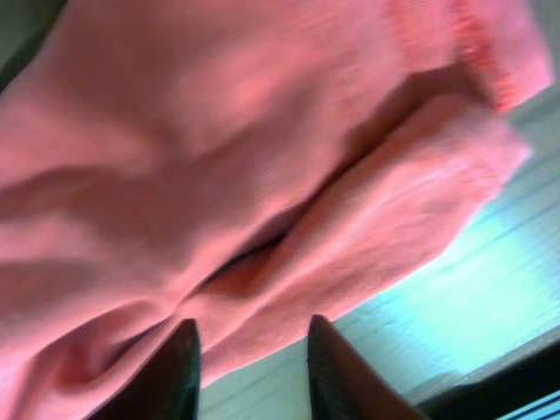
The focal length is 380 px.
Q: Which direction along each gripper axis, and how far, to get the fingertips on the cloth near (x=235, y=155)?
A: 5 mm left, 35 mm up and 49 mm forward
